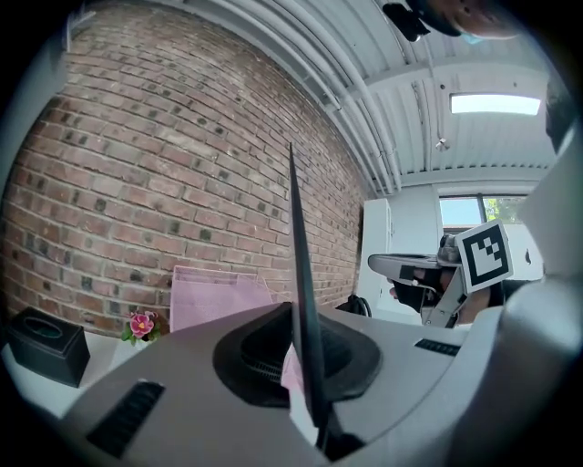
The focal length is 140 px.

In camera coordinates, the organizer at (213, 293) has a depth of 0.430 meters.
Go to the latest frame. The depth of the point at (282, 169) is 0.686 meters.
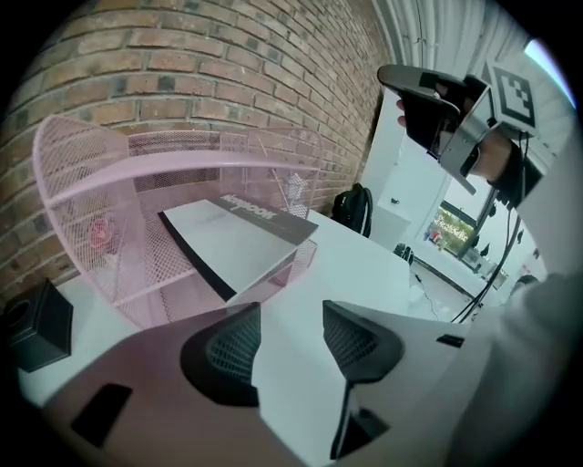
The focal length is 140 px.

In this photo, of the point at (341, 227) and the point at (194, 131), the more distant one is the point at (341, 227).
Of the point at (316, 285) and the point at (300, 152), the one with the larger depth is the point at (300, 152).
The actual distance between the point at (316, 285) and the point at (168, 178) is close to 0.428 meters.
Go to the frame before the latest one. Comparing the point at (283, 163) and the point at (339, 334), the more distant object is the point at (283, 163).
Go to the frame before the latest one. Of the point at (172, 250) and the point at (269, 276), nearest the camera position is the point at (172, 250).
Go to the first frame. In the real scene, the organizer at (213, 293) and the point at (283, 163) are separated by 0.689 meters, point to point.
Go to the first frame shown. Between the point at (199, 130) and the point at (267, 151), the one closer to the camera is the point at (199, 130).
